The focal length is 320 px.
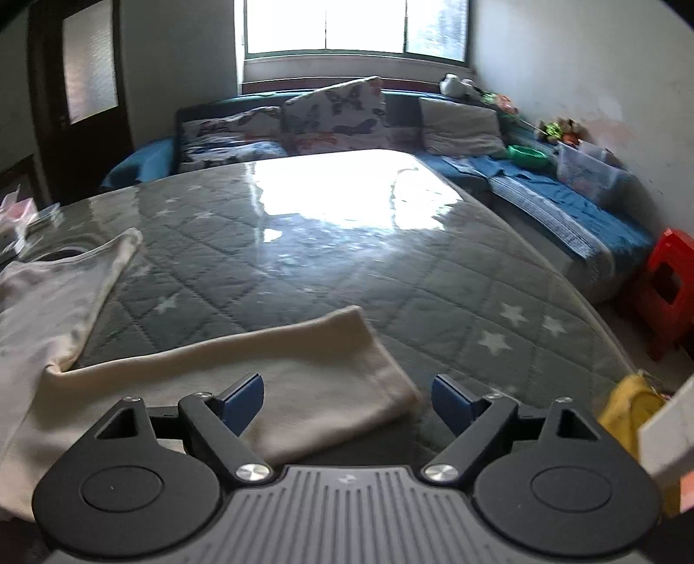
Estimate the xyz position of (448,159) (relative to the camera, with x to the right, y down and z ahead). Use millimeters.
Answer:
(605, -841, 1728)

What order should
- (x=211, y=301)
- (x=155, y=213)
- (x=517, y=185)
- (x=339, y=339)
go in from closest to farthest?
(x=339, y=339)
(x=211, y=301)
(x=155, y=213)
(x=517, y=185)

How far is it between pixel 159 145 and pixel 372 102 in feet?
4.242

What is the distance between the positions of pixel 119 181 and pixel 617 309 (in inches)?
96.11

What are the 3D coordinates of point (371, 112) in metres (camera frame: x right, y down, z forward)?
(0.153, -1.160, 1.737)

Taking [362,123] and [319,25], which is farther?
[319,25]

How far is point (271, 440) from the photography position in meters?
0.144

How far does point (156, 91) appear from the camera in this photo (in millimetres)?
1491

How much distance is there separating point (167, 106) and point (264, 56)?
102.7 centimetres

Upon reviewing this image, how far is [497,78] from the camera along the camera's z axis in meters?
2.106

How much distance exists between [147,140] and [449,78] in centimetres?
217.1

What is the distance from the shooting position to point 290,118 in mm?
1687

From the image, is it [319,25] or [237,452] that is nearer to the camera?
[237,452]

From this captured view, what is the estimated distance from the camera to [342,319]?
0.193 metres

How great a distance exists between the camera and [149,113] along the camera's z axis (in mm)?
1562

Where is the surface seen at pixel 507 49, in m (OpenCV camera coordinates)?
(1.353, -2.119, 1.834)

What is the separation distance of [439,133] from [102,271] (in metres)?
2.121

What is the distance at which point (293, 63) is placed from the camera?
6.785 feet

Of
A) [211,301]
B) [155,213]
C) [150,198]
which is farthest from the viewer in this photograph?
[150,198]

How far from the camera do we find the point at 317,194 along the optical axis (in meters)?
0.397

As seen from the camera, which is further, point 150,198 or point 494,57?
point 494,57

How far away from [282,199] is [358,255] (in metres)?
0.162

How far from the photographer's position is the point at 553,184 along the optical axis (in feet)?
4.838
